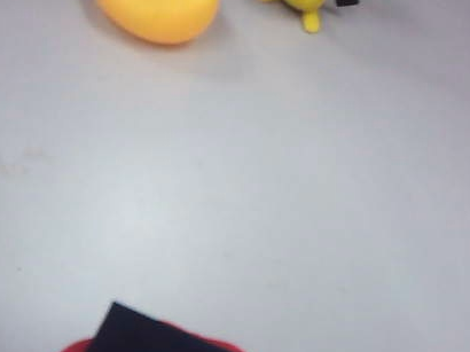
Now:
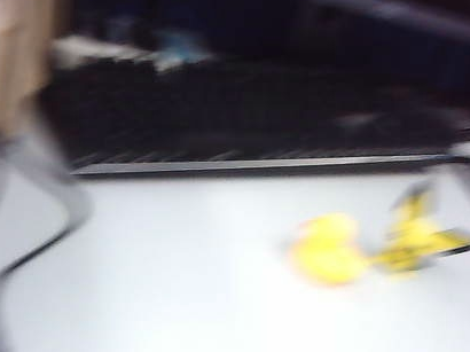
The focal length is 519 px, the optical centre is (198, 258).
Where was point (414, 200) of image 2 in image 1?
out of view
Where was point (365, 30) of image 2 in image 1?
out of view
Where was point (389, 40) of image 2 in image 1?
out of view
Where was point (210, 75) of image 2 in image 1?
out of view
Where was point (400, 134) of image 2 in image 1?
out of view
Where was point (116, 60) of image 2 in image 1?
out of view
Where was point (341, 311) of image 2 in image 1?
[177, 93]
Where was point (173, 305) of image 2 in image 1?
out of view
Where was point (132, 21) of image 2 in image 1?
out of view
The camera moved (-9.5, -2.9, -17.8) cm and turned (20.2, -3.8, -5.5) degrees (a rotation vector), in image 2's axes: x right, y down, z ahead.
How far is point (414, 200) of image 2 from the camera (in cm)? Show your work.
In image 1: out of view, so can't triangulate
Estimated depth ≈ 40.7 cm
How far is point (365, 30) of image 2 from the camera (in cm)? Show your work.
In image 1: out of view, so can't triangulate
Estimated depth ≈ 59.3 cm
